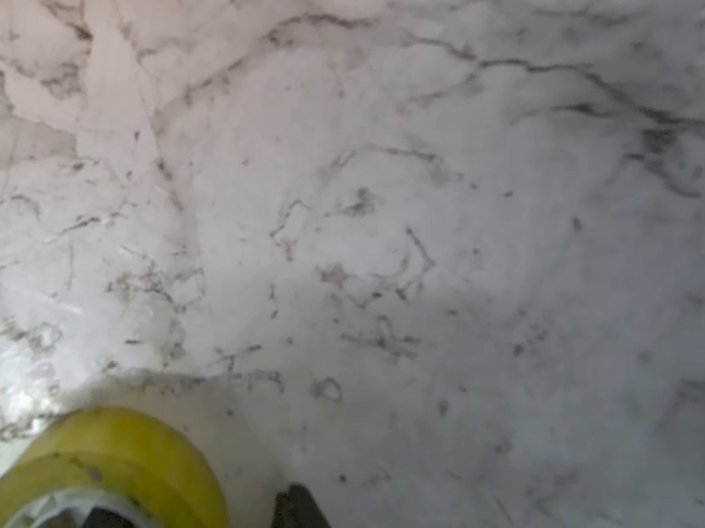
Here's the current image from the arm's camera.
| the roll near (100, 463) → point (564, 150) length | 3.9 in. |
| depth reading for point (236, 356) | 3.7 in. |
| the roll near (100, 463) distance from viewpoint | 3.0 in. |
